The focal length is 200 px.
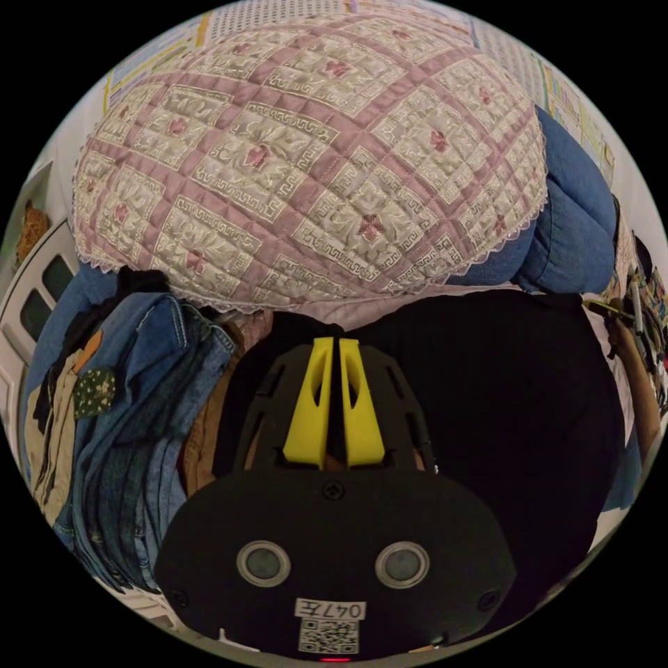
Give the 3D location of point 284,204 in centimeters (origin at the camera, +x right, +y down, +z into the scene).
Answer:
(-8.4, -21.7, 25.9)

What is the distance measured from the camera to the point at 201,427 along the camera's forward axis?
287 millimetres

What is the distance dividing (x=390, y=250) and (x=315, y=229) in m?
0.13

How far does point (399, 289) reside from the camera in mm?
361

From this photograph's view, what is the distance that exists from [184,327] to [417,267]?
415 millimetres

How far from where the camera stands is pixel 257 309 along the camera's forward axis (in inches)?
15.73

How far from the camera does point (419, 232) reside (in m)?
0.28

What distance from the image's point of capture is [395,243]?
29.2 cm

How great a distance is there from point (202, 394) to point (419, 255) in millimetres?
464

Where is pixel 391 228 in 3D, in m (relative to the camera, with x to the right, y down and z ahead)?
(0.085, -0.181, 0.276)

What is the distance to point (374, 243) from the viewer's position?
0.29 meters

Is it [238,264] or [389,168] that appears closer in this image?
[389,168]

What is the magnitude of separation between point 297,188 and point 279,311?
0.25 m

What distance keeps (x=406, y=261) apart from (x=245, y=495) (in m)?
0.36

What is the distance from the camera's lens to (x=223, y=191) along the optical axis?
236 mm

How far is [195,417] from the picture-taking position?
292 millimetres

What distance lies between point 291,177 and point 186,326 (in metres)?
0.29

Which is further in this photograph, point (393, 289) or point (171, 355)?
point (393, 289)

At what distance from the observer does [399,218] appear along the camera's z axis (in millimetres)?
266

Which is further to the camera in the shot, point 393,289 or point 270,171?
point 393,289

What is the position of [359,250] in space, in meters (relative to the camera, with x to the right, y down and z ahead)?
(0.036, -0.152, 0.304)
